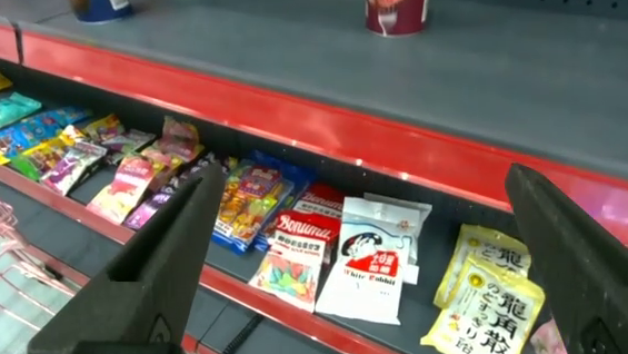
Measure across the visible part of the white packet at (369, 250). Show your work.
Real size ≈ 21.1 cm
Endpoints: (356, 317), (380, 203)
Size in pixels = sqrt((380 - 356)^2 + (317 - 203)^2) = 116 px
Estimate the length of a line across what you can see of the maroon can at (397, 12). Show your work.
Real size ≈ 6.3 cm
Endpoints: (366, 12), (427, 12)
Size in pixels = 427 - 366 = 61 px
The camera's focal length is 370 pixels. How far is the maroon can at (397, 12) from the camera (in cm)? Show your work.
Distance = focal length * real size / size in pixels = 370 * 6.3 / 61 = 38.2 cm
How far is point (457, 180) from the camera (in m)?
0.272
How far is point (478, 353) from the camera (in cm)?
54.2
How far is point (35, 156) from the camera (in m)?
0.886
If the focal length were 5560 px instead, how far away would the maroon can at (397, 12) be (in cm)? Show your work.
Distance = focal length * real size / size in pixels = 5560 * 6.3 / 61 = 574.2 cm
